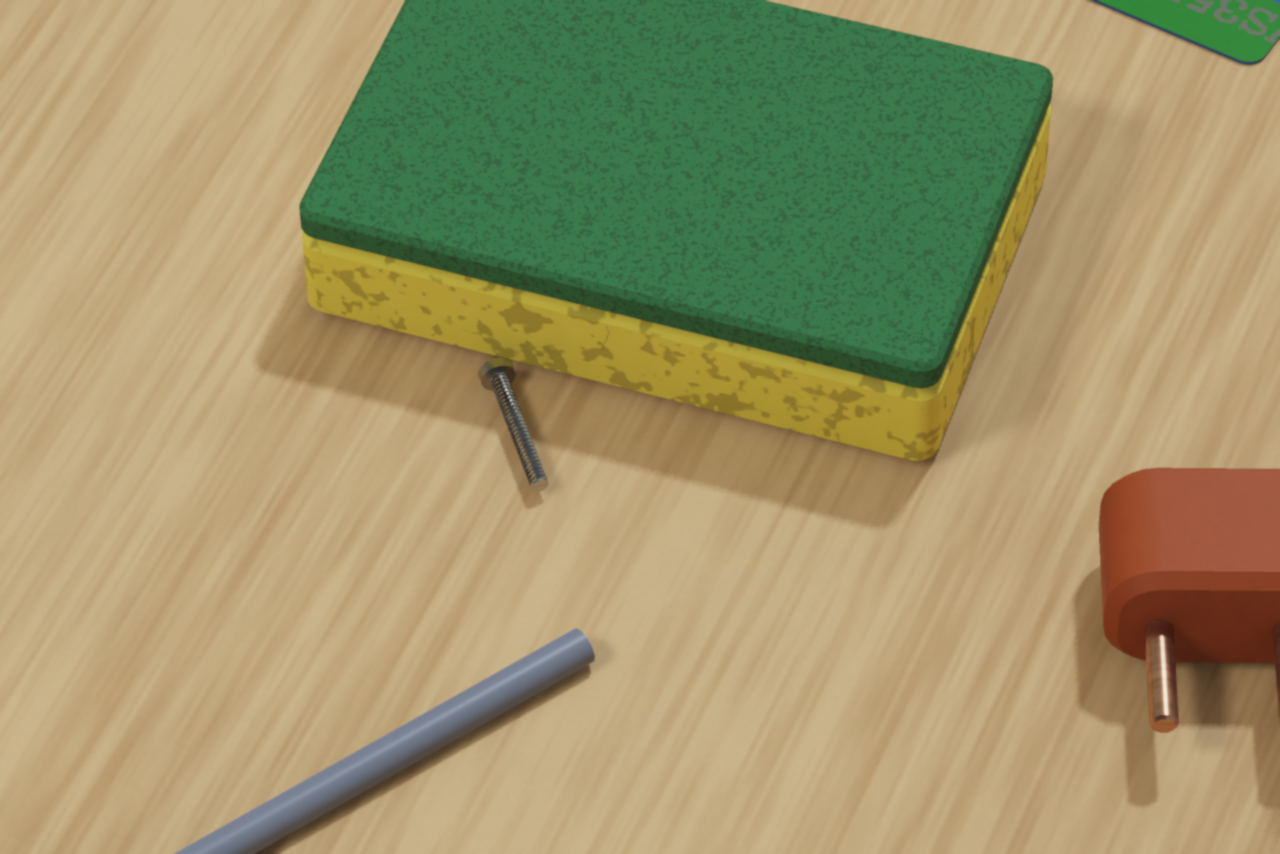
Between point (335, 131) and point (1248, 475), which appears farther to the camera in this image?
point (335, 131)

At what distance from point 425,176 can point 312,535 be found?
0.060 meters

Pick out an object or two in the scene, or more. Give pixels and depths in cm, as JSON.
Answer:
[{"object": "sponge", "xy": [687, 203], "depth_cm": 77.5}]

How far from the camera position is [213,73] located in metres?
0.829

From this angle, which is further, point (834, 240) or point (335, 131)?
point (335, 131)

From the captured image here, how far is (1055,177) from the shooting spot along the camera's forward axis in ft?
2.661

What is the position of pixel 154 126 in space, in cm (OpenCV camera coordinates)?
(-8.0, -5.0, 82.1)

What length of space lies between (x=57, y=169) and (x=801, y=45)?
12.4 cm

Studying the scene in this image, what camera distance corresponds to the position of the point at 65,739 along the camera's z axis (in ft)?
2.430

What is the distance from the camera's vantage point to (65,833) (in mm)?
730

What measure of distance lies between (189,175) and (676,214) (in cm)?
8.9

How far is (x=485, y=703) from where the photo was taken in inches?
29.03

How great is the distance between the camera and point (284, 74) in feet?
2.718

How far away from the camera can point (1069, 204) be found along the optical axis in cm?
80.7

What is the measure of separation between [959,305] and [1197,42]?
93 mm

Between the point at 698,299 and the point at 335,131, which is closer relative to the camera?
the point at 698,299

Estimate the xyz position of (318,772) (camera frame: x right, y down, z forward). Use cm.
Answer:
(-4.7, 5.1, 73.0)

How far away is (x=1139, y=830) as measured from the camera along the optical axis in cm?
72.7
